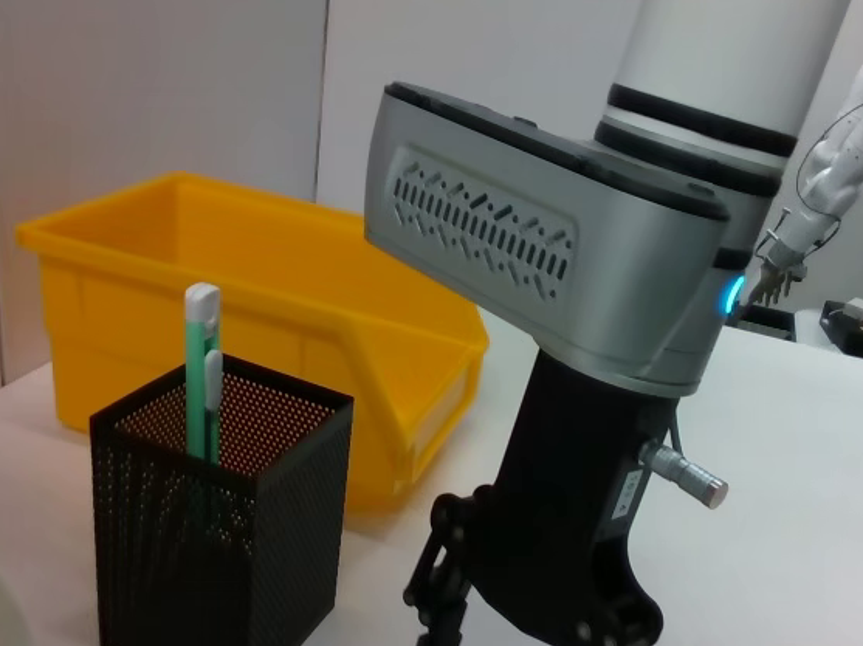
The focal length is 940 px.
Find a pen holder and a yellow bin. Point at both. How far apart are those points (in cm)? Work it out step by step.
Pen holder: at (220, 553), depth ≈ 34.5 cm
Yellow bin: at (319, 309), depth ≈ 43.5 cm
Gap across the image ≈ 9.5 cm
Depth gap = 43.5 − 34.5 = 9.0 cm
Straight-line distance = √(gap across the image² + depth gap²) = √(9.5² + 9.0²) = 13.1 cm
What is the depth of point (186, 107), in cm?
66.4
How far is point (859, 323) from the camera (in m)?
2.067
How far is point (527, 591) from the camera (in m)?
0.306
